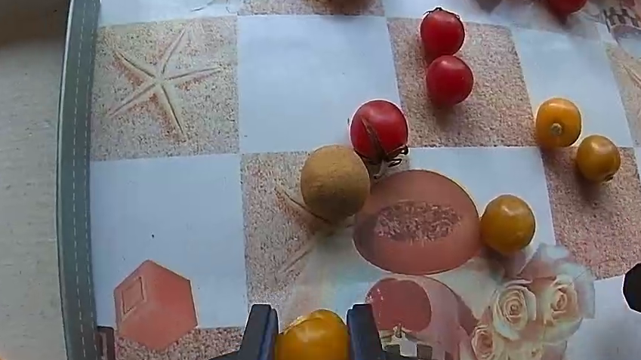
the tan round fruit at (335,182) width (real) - 2.4 cm
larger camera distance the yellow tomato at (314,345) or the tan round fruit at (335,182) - the tan round fruit
